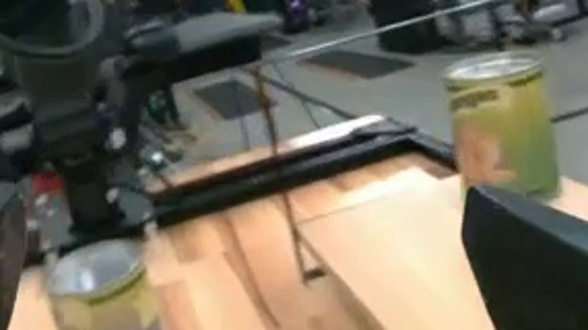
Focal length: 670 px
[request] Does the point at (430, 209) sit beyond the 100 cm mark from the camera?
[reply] no
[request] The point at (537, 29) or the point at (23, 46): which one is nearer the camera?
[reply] the point at (23, 46)
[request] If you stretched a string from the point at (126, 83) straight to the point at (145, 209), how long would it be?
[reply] about 29.2 cm
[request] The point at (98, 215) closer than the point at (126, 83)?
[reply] no
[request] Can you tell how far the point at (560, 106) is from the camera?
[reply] about 329.1 cm
